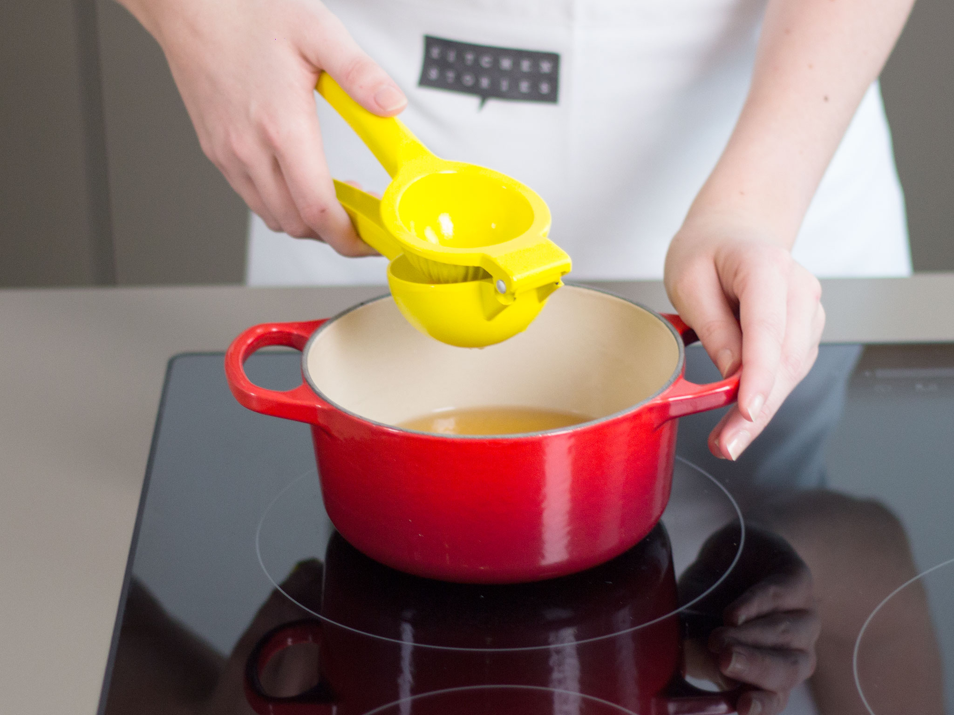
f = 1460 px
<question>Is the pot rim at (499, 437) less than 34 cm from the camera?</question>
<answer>Nope</answer>
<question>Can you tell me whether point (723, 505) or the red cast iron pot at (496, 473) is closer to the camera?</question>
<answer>red cast iron pot at (496, 473)</answer>
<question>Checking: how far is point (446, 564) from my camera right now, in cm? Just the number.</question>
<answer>73.7</answer>
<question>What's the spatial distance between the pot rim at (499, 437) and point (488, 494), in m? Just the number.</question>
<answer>0.033</answer>
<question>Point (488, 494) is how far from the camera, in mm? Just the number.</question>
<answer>714</answer>
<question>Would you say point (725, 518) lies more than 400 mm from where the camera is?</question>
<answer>Yep</answer>
